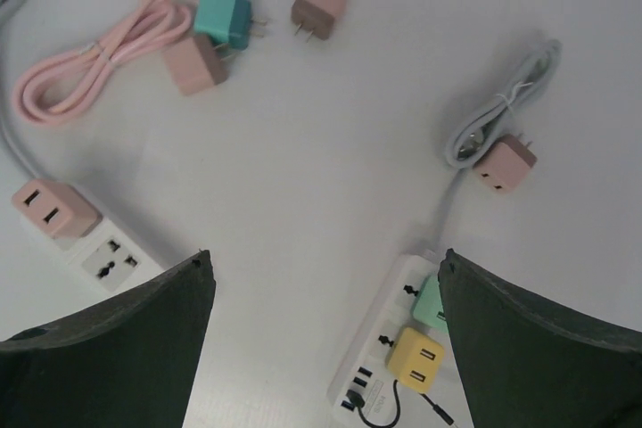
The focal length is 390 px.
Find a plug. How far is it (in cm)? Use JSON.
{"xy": [48, 201], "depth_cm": 26.6}
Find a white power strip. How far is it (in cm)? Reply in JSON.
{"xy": [106, 256], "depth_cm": 31.0}
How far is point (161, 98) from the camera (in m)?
0.357
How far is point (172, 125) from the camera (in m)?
0.356
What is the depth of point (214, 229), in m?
0.353
